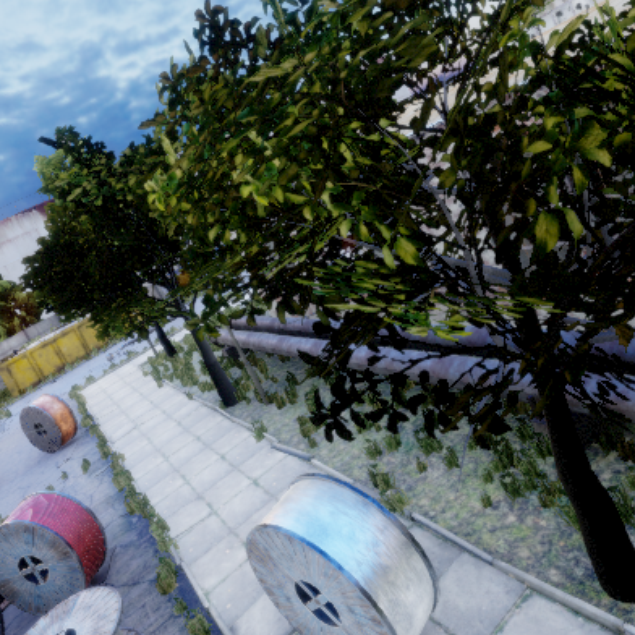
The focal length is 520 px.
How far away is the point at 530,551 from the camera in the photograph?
7121 millimetres

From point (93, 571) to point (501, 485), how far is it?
24.7 ft

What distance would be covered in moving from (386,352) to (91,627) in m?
6.95

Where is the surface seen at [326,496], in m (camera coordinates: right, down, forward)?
(0.05, 2.00, 6.20)

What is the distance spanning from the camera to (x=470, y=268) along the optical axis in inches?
150

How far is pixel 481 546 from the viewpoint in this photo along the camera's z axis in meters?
7.48

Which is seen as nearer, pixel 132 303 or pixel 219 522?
pixel 219 522

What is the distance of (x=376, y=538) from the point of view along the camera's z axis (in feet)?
19.2

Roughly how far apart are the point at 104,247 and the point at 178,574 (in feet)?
23.2

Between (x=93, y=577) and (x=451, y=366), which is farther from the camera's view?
(x=93, y=577)

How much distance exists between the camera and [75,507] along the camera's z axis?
994 cm

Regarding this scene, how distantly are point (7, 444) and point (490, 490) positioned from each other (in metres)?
23.6

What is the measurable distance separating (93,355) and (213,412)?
2403cm

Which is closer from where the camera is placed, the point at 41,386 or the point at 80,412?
the point at 80,412

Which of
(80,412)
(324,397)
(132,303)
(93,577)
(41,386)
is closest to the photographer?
(93,577)

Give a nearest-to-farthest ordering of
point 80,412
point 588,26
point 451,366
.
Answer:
point 588,26 → point 451,366 → point 80,412

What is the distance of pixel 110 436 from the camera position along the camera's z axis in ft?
59.7

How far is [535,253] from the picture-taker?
3.50 meters

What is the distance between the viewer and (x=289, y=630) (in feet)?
24.3

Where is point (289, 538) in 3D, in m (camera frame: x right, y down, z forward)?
(-0.35, 2.34, 5.86)

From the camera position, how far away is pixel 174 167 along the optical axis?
287 cm

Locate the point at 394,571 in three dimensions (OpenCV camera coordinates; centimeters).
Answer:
(74, 257, 578)

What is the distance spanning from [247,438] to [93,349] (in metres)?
27.8
